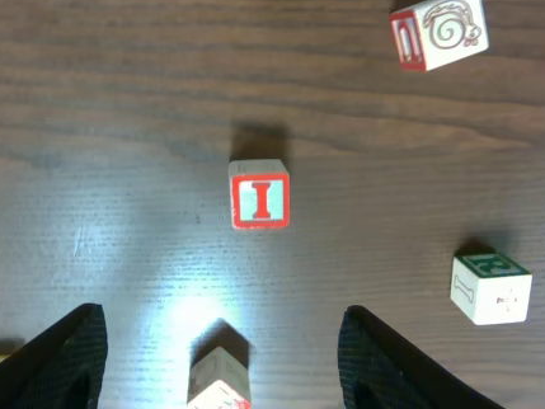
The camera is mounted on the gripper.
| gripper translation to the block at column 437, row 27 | Right by 10.3 cm, up by 5.2 cm, forward by 13.3 cm. |
